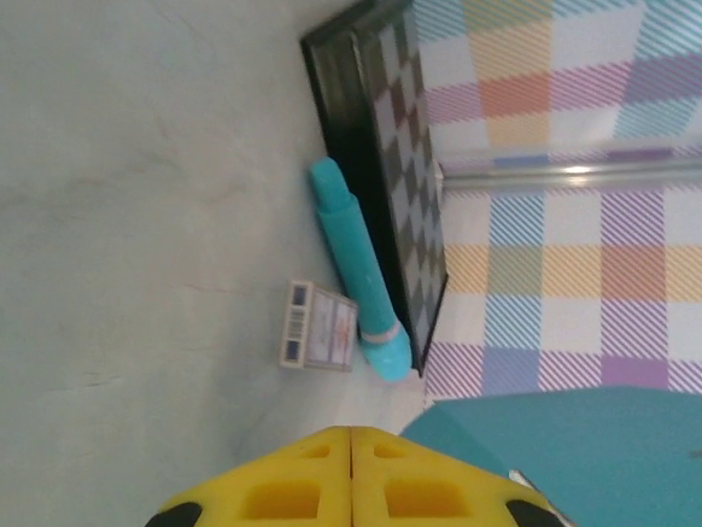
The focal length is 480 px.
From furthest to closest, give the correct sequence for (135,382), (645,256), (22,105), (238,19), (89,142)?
1. (645,256)
2. (238,19)
3. (135,382)
4. (89,142)
5. (22,105)

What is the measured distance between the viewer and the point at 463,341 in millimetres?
801

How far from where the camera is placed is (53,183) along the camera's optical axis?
17.0 centimetres

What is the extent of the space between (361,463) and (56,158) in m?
0.162

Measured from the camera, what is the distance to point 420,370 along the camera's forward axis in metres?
0.515

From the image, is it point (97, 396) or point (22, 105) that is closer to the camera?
point (22, 105)

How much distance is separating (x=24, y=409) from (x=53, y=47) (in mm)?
129

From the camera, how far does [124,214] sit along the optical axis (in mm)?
199

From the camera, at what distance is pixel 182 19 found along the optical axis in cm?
23.0

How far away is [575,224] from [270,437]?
66.7cm

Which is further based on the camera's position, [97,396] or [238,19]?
[238,19]

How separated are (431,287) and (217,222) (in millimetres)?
347

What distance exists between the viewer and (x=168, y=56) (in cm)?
22.2

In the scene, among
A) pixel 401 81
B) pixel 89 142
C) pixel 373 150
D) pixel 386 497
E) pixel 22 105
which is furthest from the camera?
pixel 401 81

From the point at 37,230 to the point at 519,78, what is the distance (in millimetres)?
587

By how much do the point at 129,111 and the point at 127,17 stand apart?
0.128ft

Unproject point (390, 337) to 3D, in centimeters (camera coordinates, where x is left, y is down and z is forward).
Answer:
(-3.6, 6.8, 43.3)

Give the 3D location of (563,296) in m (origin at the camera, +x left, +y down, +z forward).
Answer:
(-0.345, 0.053, 0.766)

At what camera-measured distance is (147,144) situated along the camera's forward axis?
0.211 meters

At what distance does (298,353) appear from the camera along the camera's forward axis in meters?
0.315

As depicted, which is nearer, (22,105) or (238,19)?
(22,105)

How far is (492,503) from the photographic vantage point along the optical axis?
0.062 metres

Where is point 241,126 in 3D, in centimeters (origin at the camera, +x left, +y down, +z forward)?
(6.4, -8.0, 27.7)
